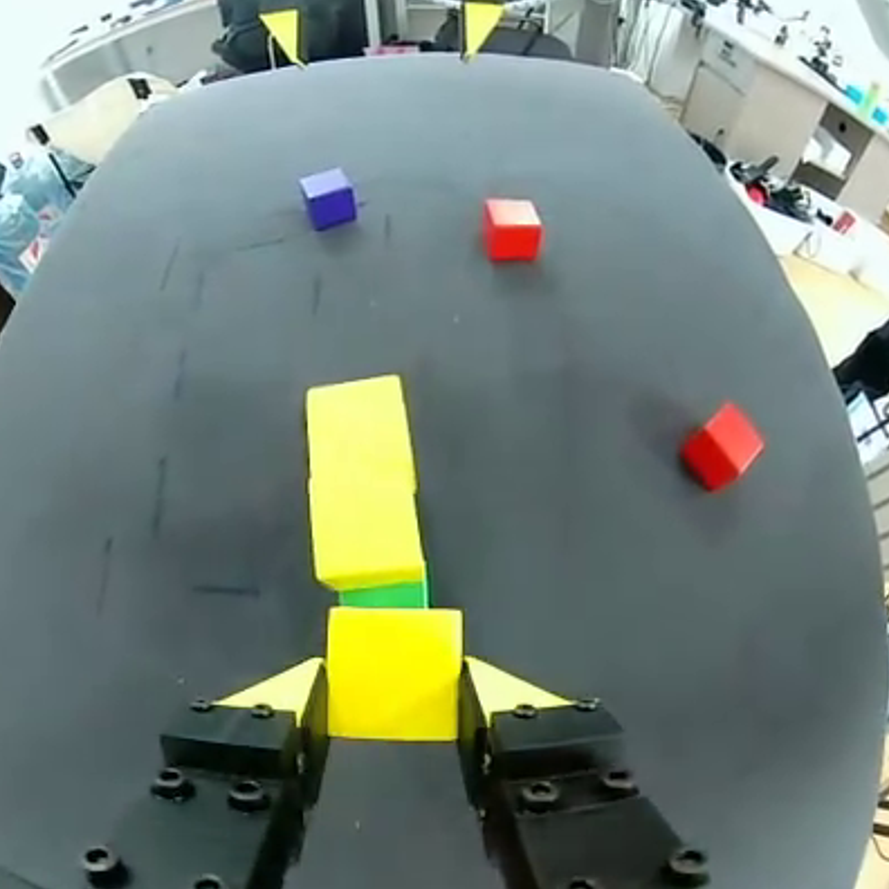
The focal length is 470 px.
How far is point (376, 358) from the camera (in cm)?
25.7
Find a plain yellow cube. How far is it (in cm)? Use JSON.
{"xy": [362, 521], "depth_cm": 13.4}
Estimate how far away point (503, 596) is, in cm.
21.0
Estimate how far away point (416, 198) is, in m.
0.30
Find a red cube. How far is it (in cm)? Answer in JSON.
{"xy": [721, 452], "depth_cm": 19.5}
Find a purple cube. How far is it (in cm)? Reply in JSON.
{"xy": [328, 194], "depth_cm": 27.0}
